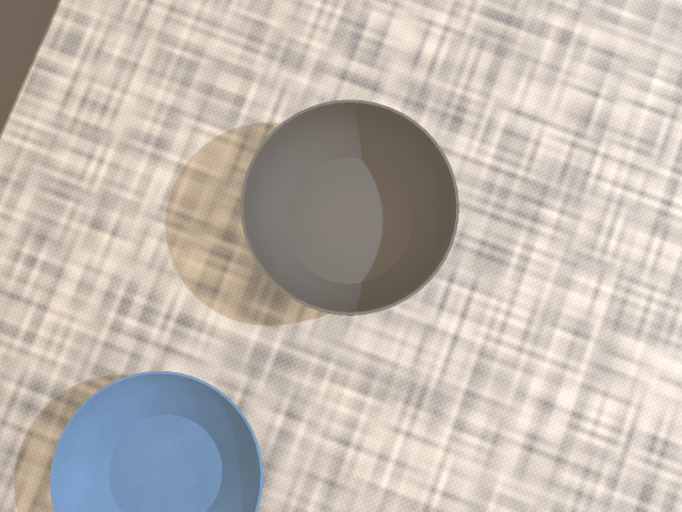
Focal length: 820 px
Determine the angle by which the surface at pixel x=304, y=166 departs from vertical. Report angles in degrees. 43
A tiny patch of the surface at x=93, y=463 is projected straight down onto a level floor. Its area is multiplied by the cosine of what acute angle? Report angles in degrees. 40
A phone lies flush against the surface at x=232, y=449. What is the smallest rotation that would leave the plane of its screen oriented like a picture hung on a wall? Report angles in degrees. 49
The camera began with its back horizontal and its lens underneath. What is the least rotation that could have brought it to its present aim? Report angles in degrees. 7
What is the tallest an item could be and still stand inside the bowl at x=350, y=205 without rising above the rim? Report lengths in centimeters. 3.3
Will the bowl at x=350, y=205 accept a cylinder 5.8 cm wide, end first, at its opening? yes
